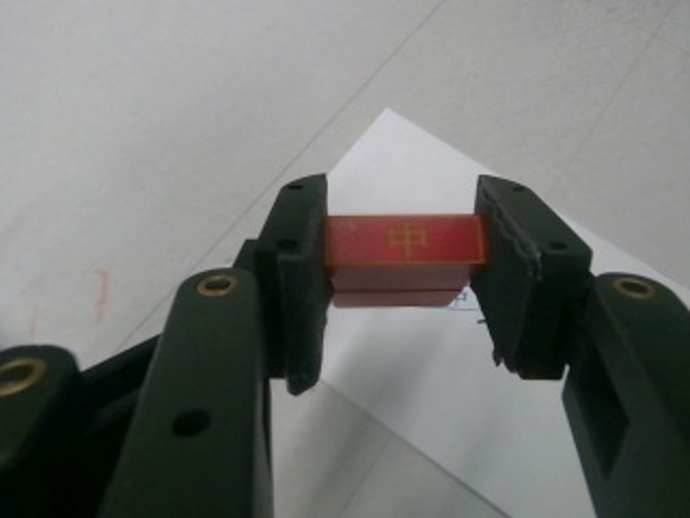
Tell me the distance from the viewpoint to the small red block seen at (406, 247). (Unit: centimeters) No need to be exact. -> About 10 cm
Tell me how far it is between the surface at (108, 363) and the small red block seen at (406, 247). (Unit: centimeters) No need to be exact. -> About 6 cm
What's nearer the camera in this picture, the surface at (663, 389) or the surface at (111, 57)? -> The surface at (663, 389)
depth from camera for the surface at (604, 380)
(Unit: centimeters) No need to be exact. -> About 7 cm
